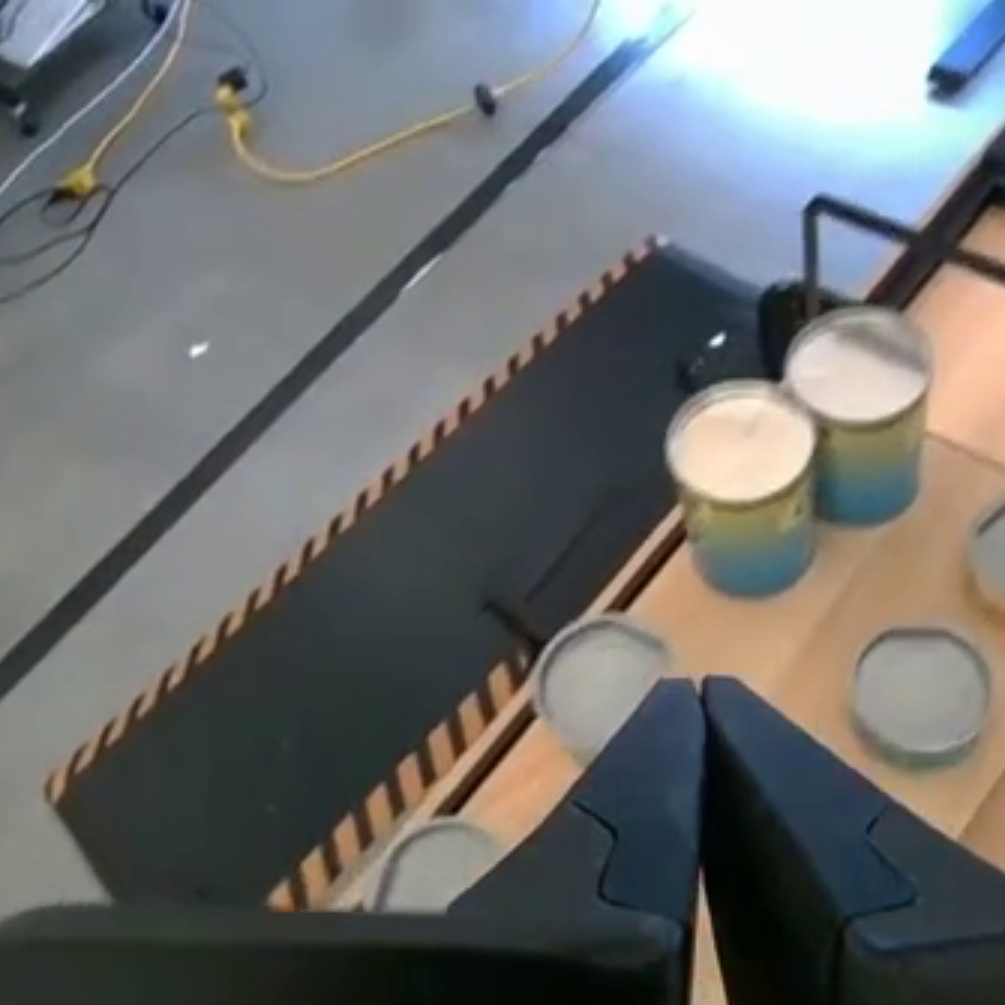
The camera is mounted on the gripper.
Q1. How far off is the can at pixel <742, 445> from whoever took this picture (millimetres)?
A1. 449

Q2. Judging by the image, how wide do you think the can at pixel <742, 445> is (millimetres)?
A2. 59

Q3. Sanity check: how long is the can at pixel <742, 445> really (millimetres)?
A3. 112

